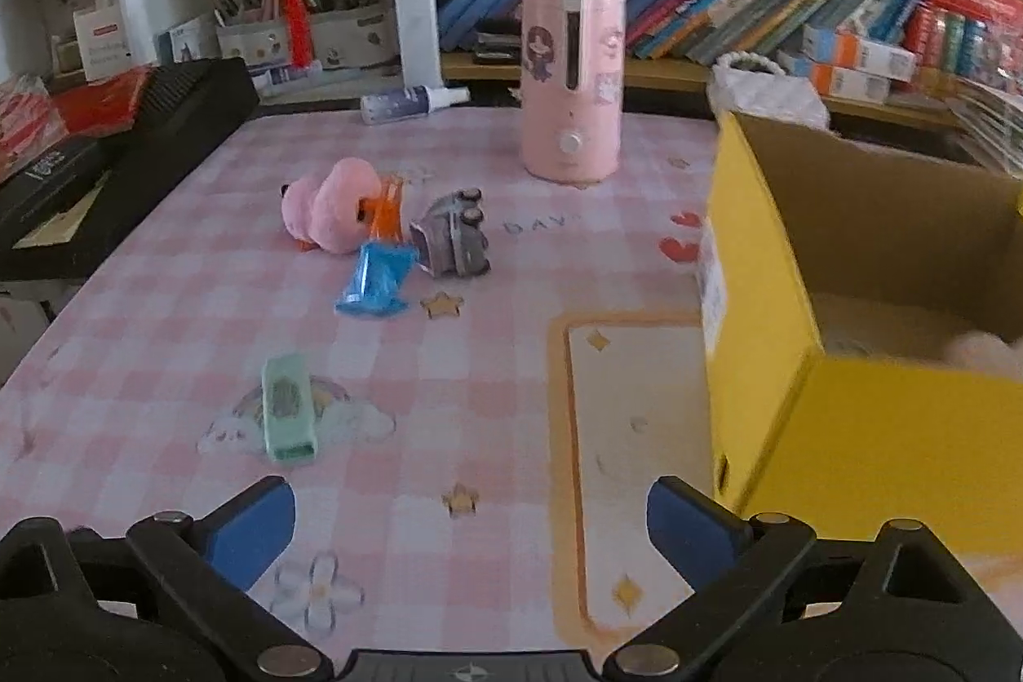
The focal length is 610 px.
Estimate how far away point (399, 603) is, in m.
0.238
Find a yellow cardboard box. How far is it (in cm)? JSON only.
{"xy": [896, 417], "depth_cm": 17.1}
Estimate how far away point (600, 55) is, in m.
0.438
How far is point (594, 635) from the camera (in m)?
0.222
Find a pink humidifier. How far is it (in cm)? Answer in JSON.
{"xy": [569, 81], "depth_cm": 44.9}
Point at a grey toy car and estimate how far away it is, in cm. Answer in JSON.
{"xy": [455, 232], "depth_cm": 38.5}
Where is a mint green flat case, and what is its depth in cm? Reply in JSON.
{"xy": [288, 408], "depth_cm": 29.8}
